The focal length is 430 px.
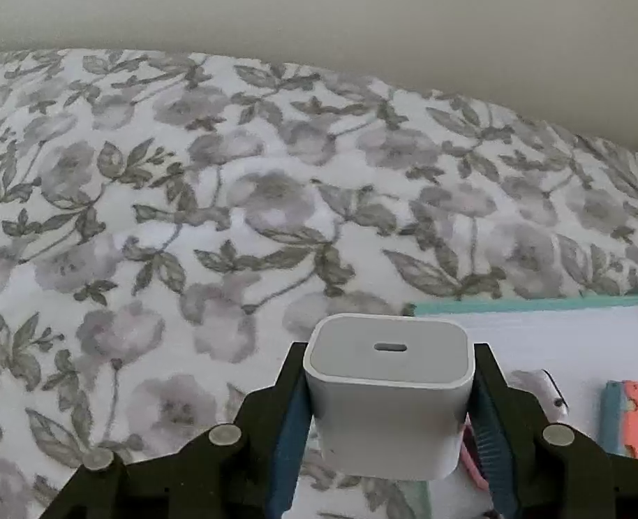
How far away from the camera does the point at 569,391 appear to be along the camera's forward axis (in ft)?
0.887

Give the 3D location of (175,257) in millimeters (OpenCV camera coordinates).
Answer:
(-110, -1, 316)

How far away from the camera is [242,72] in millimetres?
434

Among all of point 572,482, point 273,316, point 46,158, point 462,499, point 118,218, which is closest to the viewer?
point 572,482

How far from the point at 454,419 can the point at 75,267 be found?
0.299m

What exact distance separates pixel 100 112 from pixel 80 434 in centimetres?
31.8

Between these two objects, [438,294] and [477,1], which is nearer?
[438,294]

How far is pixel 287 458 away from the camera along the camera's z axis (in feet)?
0.277

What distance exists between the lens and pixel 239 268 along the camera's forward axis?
12.40 inches

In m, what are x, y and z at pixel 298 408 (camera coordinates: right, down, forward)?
(-0.006, 0.036, 0.099)

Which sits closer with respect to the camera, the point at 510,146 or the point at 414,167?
the point at 414,167

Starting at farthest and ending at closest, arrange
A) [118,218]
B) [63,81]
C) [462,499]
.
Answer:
[63,81] → [118,218] → [462,499]

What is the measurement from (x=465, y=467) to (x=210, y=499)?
0.230m

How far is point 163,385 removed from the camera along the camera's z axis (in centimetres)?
26.7

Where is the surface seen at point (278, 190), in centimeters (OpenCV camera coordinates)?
(-3.3, -5.5, 34.1)

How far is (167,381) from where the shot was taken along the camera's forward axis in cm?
26.8

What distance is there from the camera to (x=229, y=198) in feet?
1.129

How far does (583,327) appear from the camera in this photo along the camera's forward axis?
0.973 ft

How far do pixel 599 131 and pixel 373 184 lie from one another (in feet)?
1.160

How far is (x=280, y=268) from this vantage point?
1.039 ft

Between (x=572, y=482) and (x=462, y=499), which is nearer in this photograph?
(x=572, y=482)

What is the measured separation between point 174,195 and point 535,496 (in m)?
0.338

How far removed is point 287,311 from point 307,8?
33.2 cm
